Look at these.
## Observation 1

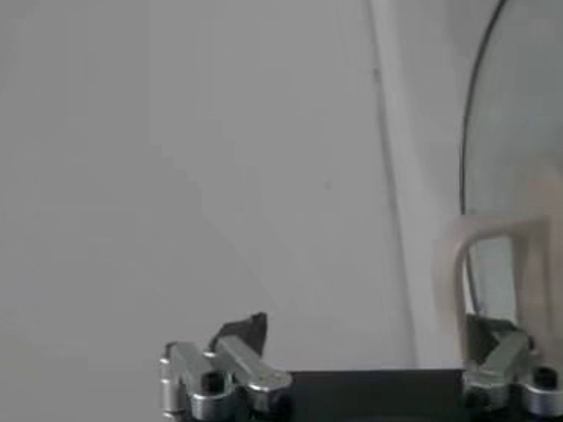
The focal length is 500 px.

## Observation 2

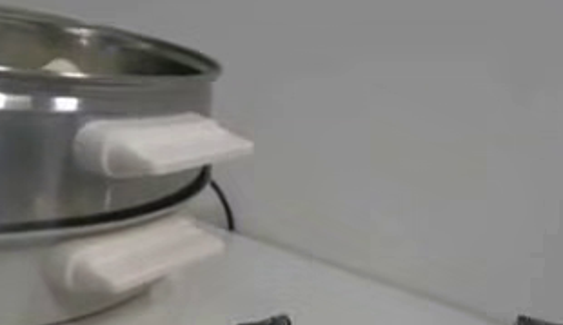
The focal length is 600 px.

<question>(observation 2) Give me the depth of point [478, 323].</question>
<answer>58.0 cm.</answer>
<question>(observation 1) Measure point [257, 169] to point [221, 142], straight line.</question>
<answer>4.5 cm.</answer>
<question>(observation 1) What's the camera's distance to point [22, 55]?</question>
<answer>50.9 cm.</answer>
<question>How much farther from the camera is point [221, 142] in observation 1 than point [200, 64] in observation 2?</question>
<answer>7.1 cm.</answer>
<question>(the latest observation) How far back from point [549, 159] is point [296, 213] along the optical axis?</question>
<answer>14.6 cm.</answer>
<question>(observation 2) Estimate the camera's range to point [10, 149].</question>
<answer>27.7 cm.</answer>
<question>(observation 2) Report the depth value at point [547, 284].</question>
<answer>55.9 cm.</answer>
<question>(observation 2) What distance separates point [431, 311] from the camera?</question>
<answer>59.4 cm.</answer>
